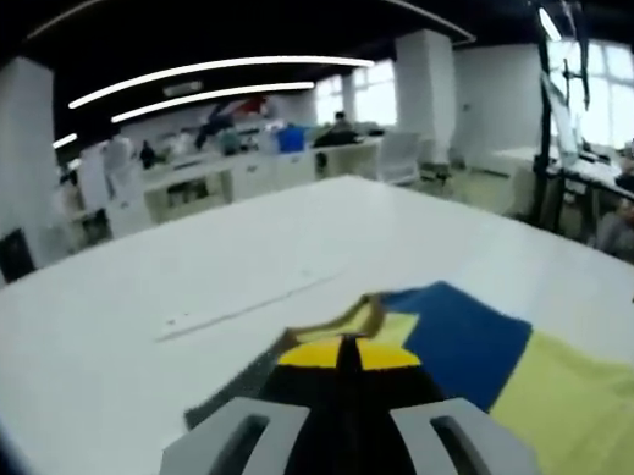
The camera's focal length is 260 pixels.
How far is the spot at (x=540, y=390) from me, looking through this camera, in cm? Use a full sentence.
The spot at (x=540, y=390) lies at roughly 14.8 cm from the camera.
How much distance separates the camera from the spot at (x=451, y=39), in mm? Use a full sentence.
The camera sees the spot at (x=451, y=39) at a depth of 3334 mm.
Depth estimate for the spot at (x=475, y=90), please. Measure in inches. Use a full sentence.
The spot at (x=475, y=90) is at a depth of 135.4 in.
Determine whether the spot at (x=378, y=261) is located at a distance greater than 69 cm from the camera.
Nope.
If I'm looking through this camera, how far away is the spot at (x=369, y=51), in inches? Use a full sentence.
From the viewpoint of this photo, the spot at (x=369, y=51) is 173.9 in away.
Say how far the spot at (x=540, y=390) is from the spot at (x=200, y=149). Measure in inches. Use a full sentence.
The estimated distance from the spot at (x=200, y=149) to the spot at (x=540, y=390) is 245.4 in.
